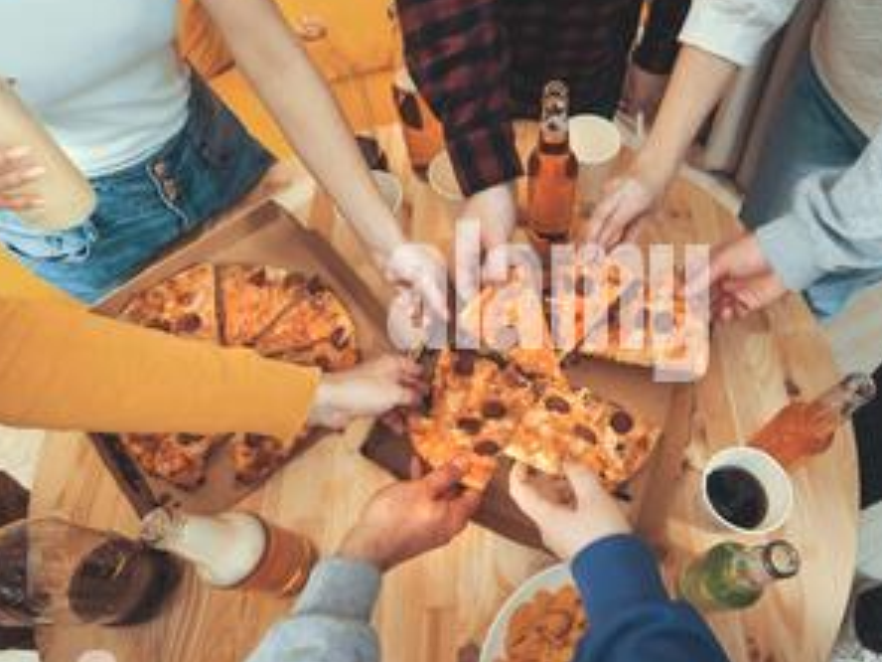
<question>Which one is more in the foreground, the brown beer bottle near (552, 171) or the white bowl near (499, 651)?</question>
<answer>the white bowl</answer>
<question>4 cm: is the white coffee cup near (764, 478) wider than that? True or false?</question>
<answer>true</answer>
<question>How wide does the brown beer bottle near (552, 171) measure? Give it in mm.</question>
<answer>56 mm</answer>
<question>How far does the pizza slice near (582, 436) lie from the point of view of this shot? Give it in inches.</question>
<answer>34.4 in</answer>
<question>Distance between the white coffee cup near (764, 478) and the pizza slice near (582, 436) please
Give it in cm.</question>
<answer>18.7 cm</answer>
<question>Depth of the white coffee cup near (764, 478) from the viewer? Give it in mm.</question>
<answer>829 mm</answer>
